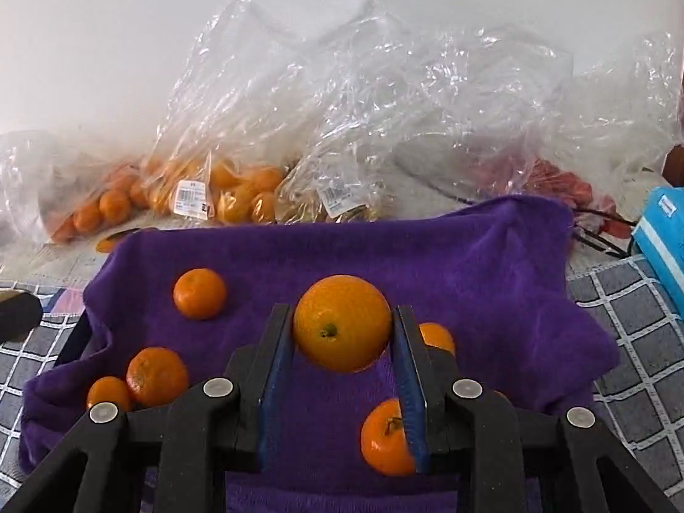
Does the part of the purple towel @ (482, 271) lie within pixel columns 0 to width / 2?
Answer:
no
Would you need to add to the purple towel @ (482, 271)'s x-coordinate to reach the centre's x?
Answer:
no
